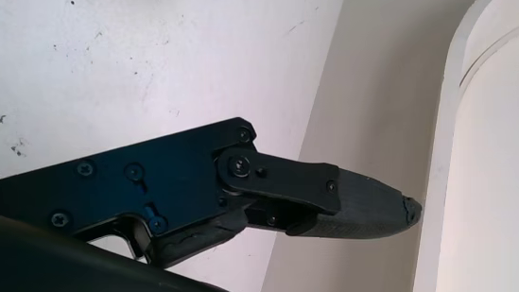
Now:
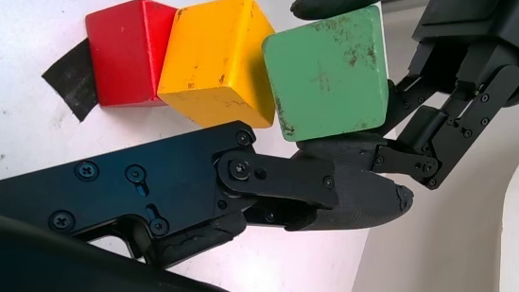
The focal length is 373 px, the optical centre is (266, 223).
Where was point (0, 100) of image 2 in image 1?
out of view
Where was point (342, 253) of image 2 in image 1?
[293, 105]
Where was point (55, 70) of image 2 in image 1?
out of view
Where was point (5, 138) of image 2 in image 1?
out of view
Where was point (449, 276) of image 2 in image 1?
[393, 131]
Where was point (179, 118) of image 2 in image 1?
out of view
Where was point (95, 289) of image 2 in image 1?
on the gripper
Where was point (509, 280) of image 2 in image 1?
[444, 125]
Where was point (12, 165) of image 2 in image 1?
out of view
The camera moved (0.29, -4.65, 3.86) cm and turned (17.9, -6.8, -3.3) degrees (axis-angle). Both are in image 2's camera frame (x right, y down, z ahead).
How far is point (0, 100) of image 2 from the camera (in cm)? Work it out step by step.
Match in image 1: out of view, so can't triangulate
Estimated depth ≈ 17.3 cm
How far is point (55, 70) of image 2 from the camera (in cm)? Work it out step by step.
Match in image 1: out of view, so can't triangulate
Estimated depth ≈ 19.3 cm
